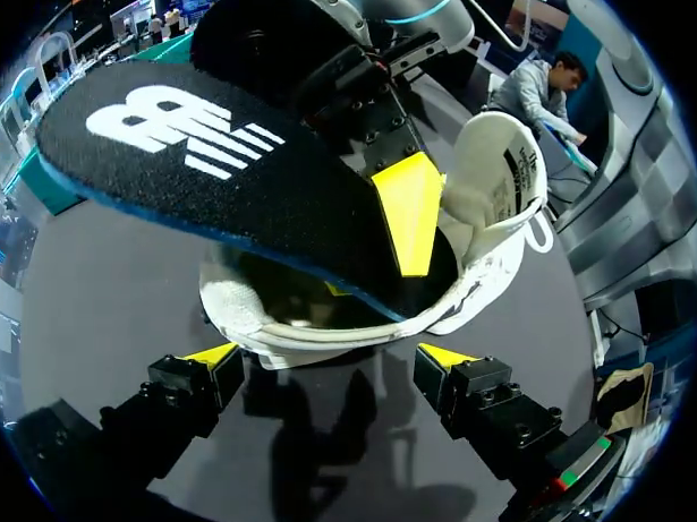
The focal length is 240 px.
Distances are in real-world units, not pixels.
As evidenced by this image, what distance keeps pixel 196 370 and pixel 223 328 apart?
0.112 ft

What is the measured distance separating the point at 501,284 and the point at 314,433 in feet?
0.67

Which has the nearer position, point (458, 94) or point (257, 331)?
point (257, 331)

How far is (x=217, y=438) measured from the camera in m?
0.13

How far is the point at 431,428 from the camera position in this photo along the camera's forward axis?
0.534 feet

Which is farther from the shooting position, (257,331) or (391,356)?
(391,356)

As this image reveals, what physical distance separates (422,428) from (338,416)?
75 millimetres

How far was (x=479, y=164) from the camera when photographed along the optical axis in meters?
0.11

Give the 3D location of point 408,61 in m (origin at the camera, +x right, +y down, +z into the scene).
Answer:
(0.030, -0.095, 0.082)

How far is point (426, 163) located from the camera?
82mm

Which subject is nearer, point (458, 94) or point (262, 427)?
point (262, 427)

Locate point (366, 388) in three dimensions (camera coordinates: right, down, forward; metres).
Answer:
(0.015, 0.103, 0.174)

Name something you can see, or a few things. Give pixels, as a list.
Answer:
- shoe (484, 207)

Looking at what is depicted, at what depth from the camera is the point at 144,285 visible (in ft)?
0.57

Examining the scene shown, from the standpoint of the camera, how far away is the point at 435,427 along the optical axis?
0.16 m

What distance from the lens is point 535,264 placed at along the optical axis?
26.1 cm

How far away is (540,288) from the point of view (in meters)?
0.25

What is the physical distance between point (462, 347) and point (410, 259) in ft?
0.56
